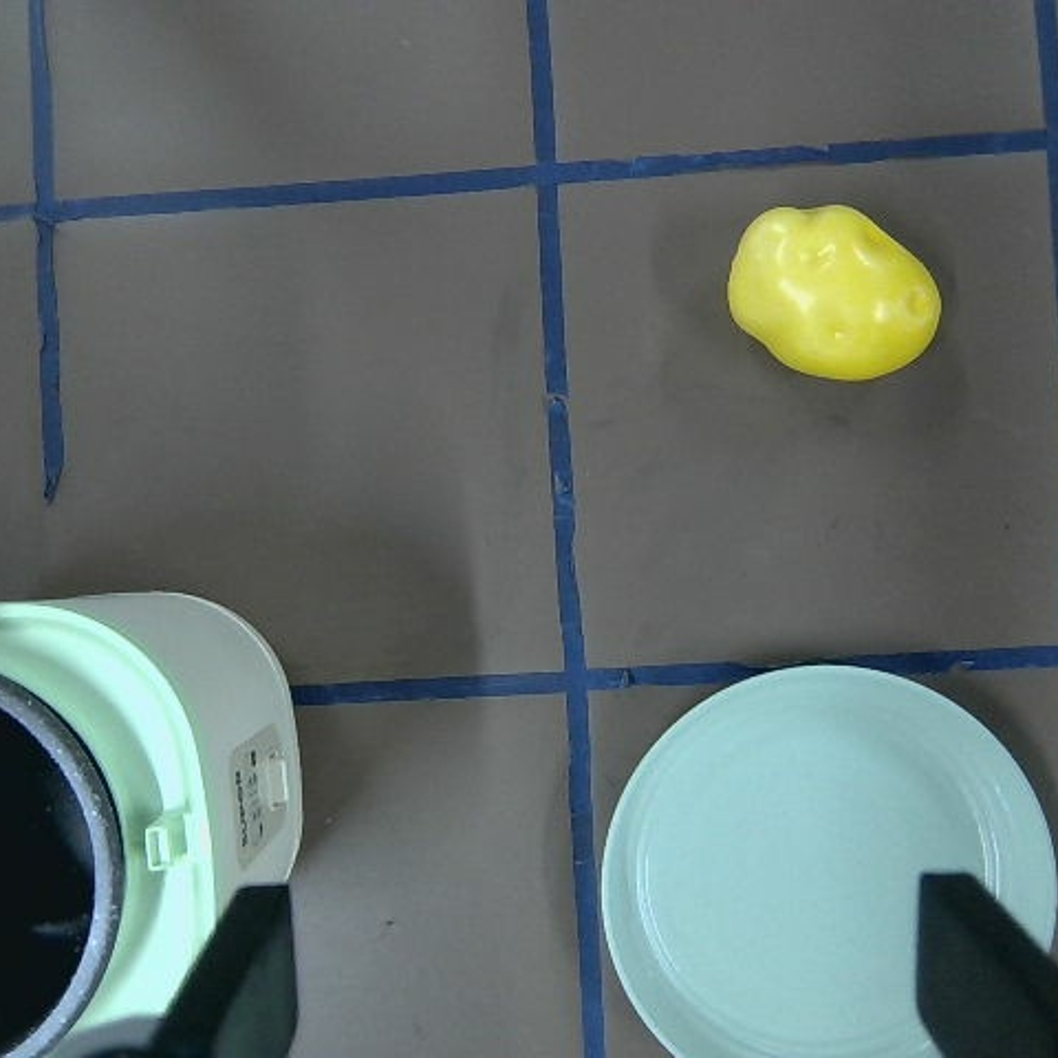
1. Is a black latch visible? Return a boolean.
False
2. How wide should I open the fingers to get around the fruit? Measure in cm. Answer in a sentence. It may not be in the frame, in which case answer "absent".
The width of the fruit is 9.4 centimetres.
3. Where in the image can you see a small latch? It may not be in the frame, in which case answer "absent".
(159, 840)
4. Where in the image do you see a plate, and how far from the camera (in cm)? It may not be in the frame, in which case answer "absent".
(825, 860), 46.7 centimetres
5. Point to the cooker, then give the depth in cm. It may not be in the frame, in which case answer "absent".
(201, 686), 35.4 centimetres
